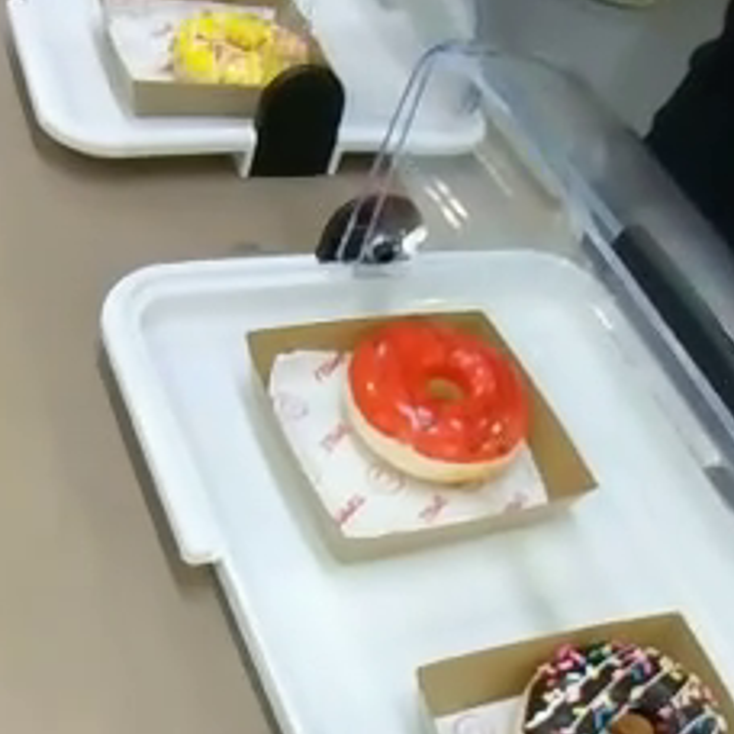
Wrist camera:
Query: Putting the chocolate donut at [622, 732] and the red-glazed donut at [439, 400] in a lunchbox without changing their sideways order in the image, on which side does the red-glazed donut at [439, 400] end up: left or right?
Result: left
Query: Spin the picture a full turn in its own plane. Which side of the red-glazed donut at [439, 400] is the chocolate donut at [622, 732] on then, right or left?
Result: right
